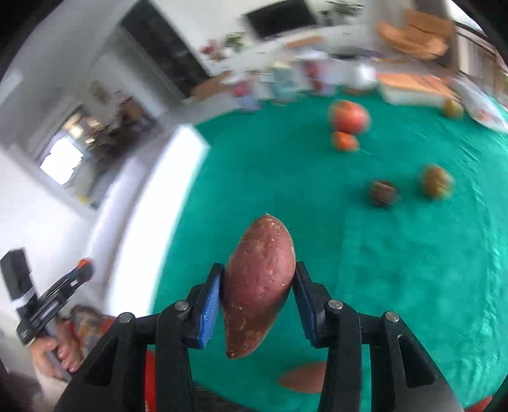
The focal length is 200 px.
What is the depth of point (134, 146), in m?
3.260
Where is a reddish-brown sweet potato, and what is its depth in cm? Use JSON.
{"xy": [259, 285], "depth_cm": 9.4}
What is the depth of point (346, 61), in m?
0.302
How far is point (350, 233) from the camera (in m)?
0.241
